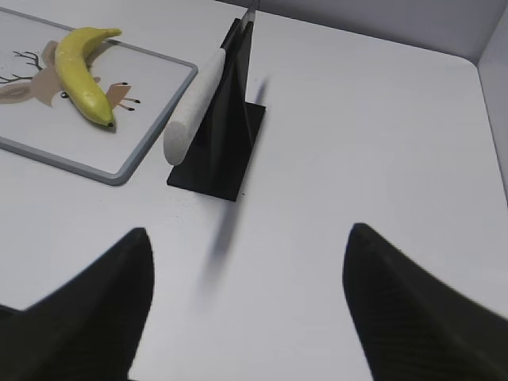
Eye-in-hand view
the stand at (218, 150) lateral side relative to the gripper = left
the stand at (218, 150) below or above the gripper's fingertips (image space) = above
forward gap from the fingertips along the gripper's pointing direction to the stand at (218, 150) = 28.3 cm
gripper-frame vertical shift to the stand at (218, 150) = 7.1 cm down
